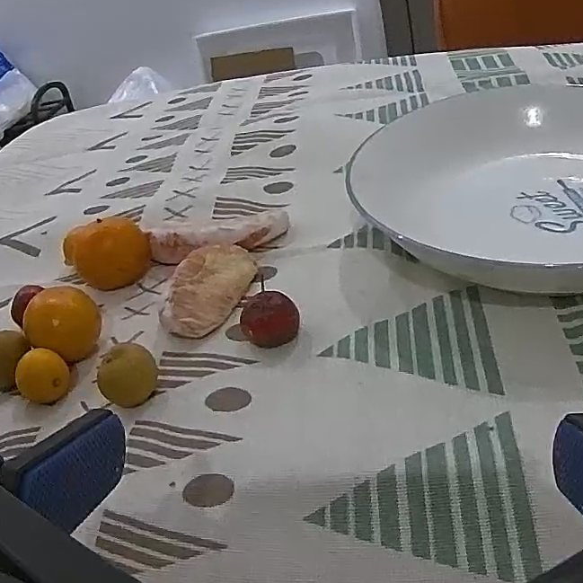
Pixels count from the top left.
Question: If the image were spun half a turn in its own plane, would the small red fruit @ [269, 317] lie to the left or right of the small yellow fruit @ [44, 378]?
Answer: left

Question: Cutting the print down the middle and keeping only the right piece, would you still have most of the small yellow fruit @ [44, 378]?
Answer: no

